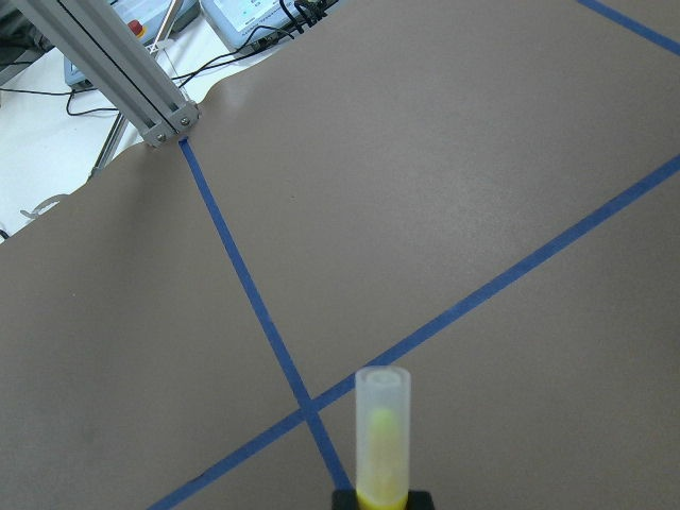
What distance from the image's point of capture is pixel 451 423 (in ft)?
1.035

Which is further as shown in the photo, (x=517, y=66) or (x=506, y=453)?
(x=517, y=66)

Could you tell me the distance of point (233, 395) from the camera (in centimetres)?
38.1

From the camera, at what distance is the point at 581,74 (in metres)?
0.412

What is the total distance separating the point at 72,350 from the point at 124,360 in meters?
0.070

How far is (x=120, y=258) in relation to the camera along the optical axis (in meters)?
0.507

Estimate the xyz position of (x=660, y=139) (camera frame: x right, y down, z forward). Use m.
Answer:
(0.235, -0.084, 0.359)

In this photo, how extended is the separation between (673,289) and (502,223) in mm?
117

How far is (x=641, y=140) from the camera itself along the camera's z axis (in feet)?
1.194

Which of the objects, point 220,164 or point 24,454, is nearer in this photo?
point 24,454

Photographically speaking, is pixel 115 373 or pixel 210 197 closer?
pixel 115 373

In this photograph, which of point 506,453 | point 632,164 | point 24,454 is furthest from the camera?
point 24,454

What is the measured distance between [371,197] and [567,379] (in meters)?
0.212

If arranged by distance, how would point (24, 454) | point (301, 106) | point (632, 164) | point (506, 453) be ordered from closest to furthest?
point (506, 453), point (632, 164), point (24, 454), point (301, 106)

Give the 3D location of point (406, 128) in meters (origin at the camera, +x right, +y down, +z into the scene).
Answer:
(0.061, -0.116, 0.454)

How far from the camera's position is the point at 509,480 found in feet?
0.945

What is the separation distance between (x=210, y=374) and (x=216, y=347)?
0.022m

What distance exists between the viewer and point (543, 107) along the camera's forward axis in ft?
1.345

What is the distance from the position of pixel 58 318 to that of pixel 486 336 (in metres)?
0.417

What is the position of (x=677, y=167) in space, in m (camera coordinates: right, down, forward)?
(0.238, -0.061, 0.344)

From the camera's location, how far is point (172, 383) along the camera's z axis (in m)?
0.408

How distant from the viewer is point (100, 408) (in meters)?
0.422

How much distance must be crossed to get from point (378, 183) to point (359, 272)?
0.289 feet
